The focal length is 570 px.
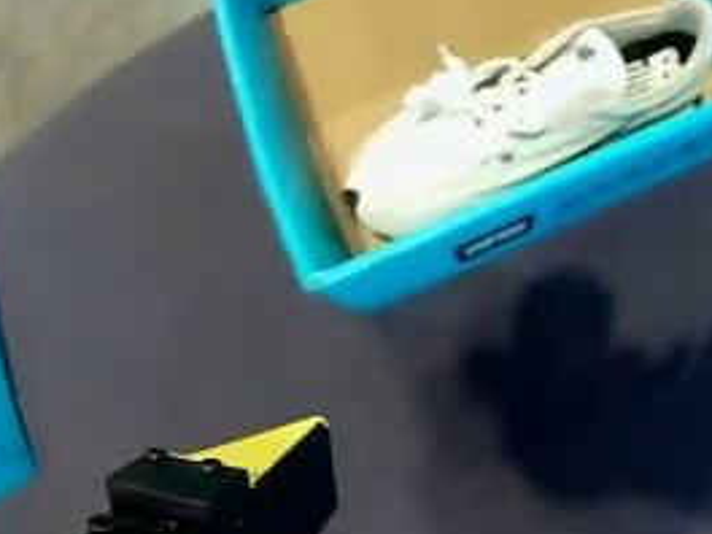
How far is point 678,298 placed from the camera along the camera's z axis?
0.383m

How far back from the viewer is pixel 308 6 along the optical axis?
1.612 feet

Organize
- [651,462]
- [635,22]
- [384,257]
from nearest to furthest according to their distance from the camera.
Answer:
[384,257]
[635,22]
[651,462]

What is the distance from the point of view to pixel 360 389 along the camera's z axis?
431 mm

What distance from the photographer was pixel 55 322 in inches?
20.20

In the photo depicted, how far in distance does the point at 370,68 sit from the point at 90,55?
1.502m

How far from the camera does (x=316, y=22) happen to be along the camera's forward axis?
48.7 centimetres

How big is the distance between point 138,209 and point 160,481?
1.525 ft

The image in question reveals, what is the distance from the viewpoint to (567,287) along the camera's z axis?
0.405 metres

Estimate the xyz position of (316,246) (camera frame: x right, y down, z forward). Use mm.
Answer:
(-24, -12, 348)

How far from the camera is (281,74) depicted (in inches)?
18.78

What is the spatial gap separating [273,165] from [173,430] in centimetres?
26.5

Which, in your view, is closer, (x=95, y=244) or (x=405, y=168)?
(x=405, y=168)

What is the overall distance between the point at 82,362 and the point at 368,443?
287 millimetres

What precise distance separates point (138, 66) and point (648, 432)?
57.8 centimetres

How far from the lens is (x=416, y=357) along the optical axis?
425mm

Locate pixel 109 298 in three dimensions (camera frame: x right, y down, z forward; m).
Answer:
(-0.236, 0.032, 0.499)

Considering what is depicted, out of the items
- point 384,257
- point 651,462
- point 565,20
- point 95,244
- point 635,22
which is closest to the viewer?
point 384,257

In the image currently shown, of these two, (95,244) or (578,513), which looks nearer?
(578,513)

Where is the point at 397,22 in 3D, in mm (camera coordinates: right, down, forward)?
(28, -213, 469)

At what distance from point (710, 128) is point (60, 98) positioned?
1.805 m

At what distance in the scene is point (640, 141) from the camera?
27.6 cm
